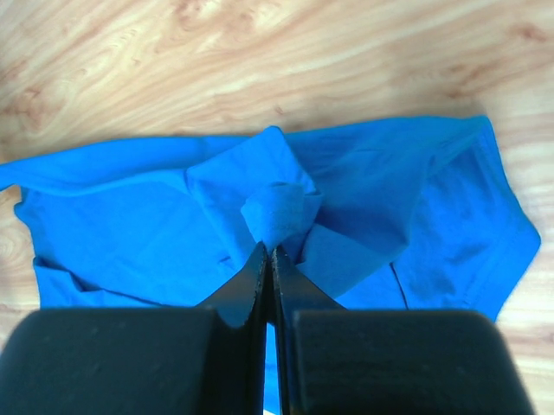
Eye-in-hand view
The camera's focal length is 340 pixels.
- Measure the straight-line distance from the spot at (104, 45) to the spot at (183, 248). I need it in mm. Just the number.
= 230
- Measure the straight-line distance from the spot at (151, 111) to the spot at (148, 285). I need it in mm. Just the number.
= 201
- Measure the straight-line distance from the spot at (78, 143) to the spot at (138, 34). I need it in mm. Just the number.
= 165
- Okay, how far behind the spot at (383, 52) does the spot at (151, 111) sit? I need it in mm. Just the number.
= 117
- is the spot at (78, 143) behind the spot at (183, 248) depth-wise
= yes
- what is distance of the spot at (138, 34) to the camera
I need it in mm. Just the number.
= 322
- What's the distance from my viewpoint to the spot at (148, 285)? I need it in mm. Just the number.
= 396
